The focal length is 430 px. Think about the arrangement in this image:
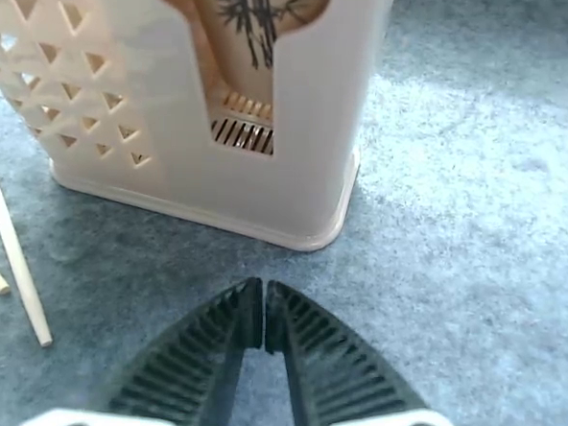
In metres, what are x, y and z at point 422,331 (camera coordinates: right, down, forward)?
(0.054, 0.046, 0.170)

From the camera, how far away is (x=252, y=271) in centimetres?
18.2

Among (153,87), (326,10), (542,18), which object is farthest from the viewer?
(542,18)

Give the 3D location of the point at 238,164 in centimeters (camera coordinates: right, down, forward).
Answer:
(-1.6, -1.7, 15.3)

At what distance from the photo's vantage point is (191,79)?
125mm

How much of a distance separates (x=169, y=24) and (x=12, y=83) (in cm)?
8.0

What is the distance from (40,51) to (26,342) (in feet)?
0.346

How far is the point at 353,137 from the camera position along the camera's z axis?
143 mm

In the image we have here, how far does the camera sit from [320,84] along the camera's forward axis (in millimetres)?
113

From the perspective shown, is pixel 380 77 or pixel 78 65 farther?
pixel 380 77

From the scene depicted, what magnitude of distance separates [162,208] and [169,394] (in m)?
0.122

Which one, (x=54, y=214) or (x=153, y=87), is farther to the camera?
(x=54, y=214)

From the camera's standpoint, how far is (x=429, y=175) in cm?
21.3

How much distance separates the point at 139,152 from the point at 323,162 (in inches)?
2.85

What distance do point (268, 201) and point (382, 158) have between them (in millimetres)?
78

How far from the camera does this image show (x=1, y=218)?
19.0 cm

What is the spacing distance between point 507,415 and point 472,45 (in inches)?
8.52

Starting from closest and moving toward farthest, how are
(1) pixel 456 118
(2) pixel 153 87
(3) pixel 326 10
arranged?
(3) pixel 326 10 < (2) pixel 153 87 < (1) pixel 456 118

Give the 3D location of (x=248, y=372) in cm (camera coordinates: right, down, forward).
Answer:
(-1.3, 5.9, 16.0)

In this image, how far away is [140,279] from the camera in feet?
0.588

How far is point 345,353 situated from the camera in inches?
3.79

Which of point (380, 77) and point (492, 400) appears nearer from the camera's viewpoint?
point (492, 400)

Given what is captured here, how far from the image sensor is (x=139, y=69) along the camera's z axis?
12.8cm
